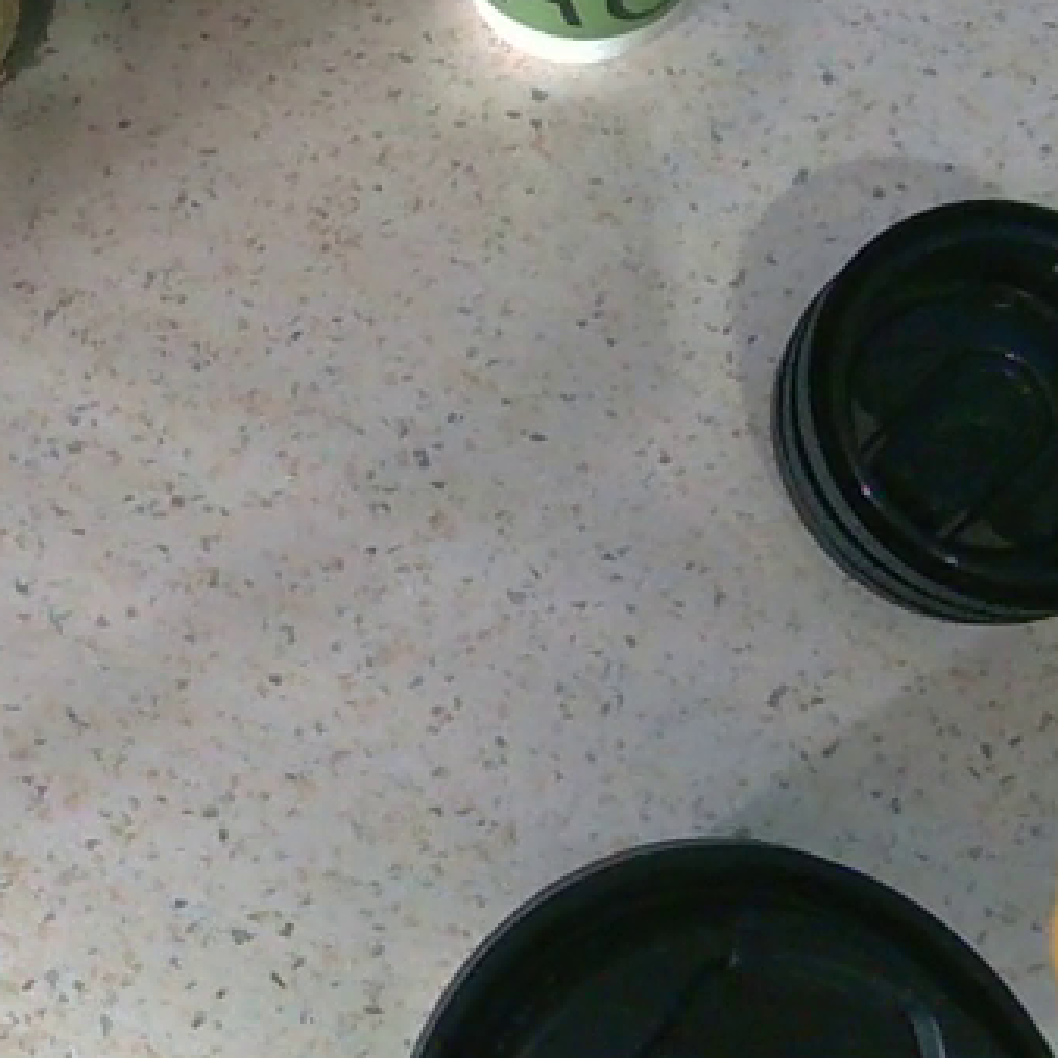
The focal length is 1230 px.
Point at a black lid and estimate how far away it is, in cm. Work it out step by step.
Pixel: (708, 1003)
Edge pixels: (439, 1007), (1018, 1007)
Apparent span = 1018 - 439 = 579 px
Physical span: about 7.2 cm
Distance from the camera = focal length * physical span / apparent span = 1230 * 7.2 / 579 = 15.3 cm
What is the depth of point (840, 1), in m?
0.34
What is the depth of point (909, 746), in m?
0.27
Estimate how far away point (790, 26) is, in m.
0.33
